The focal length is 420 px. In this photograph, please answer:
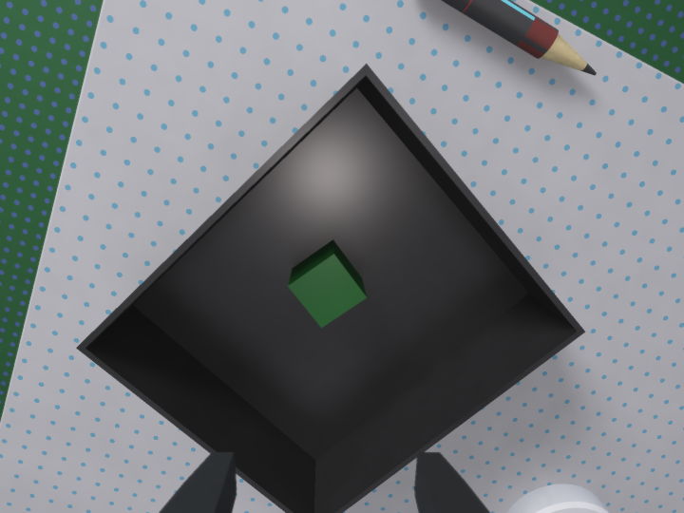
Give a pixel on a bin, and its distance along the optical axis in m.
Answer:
(370, 361), 0.300 m

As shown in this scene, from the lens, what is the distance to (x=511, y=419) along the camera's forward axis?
0.322 m

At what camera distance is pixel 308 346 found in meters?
0.294

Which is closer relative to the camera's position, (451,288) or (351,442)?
(451,288)

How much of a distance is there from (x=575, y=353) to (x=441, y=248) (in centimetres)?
13.5

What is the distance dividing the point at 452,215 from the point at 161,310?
0.205 m

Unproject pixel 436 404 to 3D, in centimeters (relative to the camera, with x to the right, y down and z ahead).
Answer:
(6.2, 9.7, 27.2)

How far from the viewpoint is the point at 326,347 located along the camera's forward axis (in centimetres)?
29.5

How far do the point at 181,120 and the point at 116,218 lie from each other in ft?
0.253

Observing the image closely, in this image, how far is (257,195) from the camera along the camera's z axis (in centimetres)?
26.2

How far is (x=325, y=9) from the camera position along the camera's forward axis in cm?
23.7

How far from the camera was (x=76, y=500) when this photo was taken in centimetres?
33.0

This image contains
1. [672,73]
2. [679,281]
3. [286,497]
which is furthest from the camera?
[672,73]

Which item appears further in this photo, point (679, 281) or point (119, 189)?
point (679, 281)

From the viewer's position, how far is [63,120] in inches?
32.11

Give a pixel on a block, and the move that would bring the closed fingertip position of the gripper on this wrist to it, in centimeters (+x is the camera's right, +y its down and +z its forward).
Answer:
(327,284), offset (-0.4, -4.1, 13.3)

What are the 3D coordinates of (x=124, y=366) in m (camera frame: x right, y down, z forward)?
(-0.124, 0.063, 0.238)

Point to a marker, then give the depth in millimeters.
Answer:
(522,30), 229 millimeters

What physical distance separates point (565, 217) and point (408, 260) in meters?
0.108

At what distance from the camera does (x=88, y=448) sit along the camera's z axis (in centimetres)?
31.6
